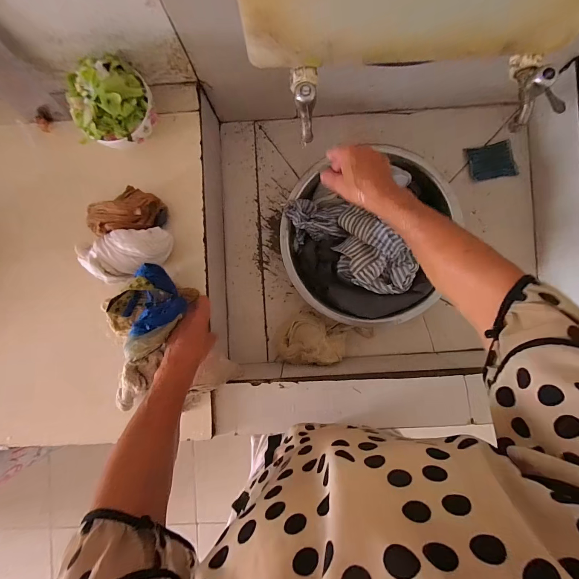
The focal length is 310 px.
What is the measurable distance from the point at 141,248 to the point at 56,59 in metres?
0.345

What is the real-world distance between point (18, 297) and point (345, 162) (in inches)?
26.62

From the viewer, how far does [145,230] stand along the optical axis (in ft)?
1.649

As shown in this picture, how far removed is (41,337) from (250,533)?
0.665 m

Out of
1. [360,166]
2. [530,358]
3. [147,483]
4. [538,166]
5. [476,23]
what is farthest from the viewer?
[538,166]

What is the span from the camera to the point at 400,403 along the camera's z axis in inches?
22.17

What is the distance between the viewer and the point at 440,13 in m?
0.481

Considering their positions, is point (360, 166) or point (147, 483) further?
point (360, 166)

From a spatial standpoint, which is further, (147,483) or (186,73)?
(186,73)

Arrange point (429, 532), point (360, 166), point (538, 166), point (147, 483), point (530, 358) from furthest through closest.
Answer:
point (538, 166), point (360, 166), point (147, 483), point (530, 358), point (429, 532)

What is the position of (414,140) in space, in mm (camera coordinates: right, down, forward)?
(279, -334, 692)

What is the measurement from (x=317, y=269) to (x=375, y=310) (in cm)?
14.2

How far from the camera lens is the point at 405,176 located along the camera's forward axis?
0.569 metres

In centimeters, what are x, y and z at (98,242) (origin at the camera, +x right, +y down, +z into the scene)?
(-31.4, -7.7, 51.1)

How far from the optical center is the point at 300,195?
60.8 centimetres

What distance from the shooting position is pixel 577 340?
9.53 inches

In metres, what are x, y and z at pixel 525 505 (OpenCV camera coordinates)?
(0.130, 0.119, 0.171)

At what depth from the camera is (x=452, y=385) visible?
553 mm

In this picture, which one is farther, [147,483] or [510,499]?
[147,483]

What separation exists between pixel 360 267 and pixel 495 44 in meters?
0.378

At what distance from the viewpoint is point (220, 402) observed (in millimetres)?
567

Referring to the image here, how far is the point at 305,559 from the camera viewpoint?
185 mm

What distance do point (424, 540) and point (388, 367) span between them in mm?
487
